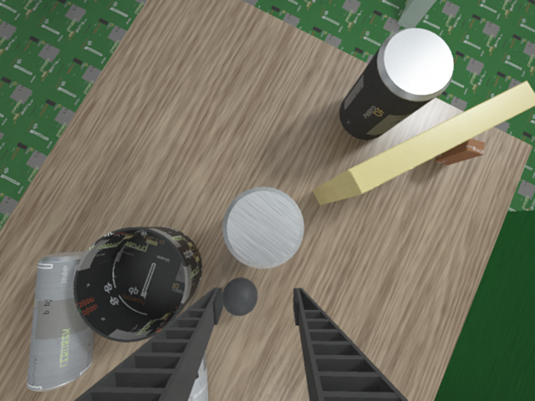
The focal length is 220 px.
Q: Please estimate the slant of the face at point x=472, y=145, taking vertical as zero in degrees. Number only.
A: 89
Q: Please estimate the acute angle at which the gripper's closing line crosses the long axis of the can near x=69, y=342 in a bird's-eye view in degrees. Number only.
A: 90
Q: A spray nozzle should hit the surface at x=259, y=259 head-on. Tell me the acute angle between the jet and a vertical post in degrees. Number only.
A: 1
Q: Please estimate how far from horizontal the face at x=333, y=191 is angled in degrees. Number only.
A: 90
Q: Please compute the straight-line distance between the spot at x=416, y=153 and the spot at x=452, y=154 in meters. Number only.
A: 0.152
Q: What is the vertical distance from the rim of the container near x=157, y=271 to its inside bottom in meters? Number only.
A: 0.056
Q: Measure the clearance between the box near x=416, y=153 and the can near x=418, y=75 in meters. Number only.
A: 0.025
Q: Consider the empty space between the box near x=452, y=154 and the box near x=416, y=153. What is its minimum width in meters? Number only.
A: 0.008
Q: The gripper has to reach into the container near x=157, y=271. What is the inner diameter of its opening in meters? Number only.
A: 0.108
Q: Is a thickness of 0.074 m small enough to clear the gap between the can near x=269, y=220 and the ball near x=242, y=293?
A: no
